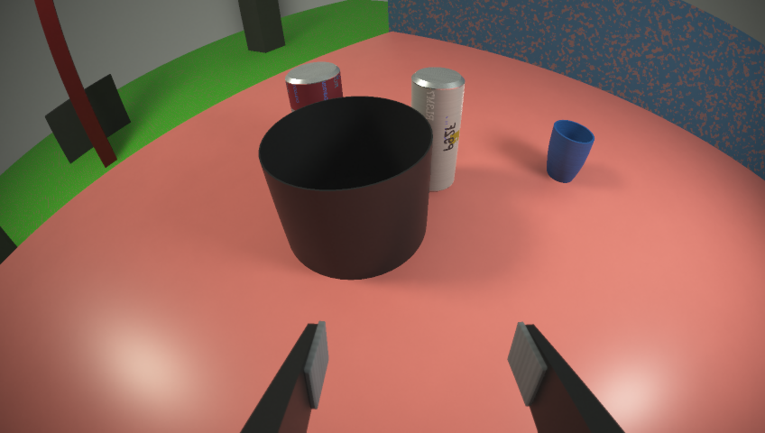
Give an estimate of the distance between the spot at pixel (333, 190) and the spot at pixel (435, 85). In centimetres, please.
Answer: 14.5 cm.
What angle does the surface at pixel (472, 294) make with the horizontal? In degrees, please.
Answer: 0°.
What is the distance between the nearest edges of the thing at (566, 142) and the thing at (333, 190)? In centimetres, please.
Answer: 17.4 cm.
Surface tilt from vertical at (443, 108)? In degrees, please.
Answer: 0°.
